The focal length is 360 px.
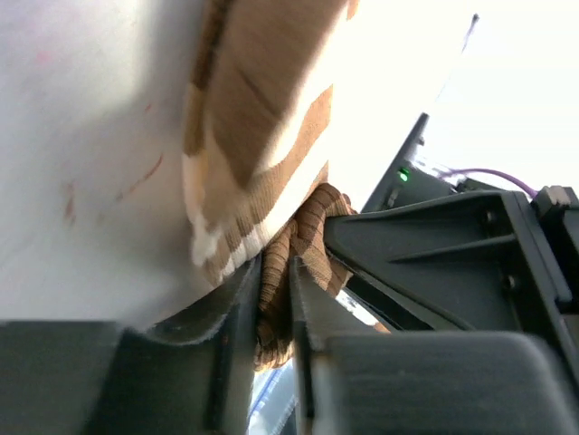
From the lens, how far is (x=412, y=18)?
0.203 meters

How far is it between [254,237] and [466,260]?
0.286 ft

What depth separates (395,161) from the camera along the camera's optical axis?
382 mm

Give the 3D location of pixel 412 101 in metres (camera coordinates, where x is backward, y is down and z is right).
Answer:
(-0.335, -0.112, 0.119)

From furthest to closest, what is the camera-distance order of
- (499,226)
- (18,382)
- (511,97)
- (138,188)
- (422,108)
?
(511,97)
(422,108)
(499,226)
(138,188)
(18,382)

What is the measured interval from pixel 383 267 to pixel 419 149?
0.317 metres

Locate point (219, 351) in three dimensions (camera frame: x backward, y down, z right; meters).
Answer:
(-0.063, 0.023, -0.012)

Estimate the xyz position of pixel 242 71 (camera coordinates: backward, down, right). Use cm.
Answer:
(-7.8, -3.3, -1.0)

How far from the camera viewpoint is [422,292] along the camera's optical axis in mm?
139

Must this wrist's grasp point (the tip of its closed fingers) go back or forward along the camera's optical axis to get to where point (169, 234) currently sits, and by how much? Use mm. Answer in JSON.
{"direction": "back", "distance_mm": 55}

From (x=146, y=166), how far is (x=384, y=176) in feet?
1.061

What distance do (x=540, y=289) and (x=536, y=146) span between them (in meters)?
0.593

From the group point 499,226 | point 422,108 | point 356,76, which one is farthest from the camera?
point 422,108

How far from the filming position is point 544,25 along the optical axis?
0.458 m

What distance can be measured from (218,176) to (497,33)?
1.866 ft

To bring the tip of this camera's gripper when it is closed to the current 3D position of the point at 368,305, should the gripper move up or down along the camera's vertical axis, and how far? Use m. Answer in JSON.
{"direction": "down", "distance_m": 0.023}

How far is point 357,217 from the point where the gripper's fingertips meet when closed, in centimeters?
4.4

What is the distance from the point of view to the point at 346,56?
0.144 m

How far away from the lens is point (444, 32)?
12.36 inches

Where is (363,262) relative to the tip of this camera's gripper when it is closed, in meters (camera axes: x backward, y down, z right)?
(0.000, 0.000, 0.038)

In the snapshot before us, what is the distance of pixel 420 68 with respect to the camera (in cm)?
29.0

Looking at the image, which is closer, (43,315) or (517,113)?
(43,315)

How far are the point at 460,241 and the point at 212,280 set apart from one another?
0.341ft

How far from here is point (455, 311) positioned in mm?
133

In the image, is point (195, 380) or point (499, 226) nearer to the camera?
point (195, 380)

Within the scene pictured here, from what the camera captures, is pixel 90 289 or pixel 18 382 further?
pixel 90 289

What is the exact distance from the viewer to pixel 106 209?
0.071 metres
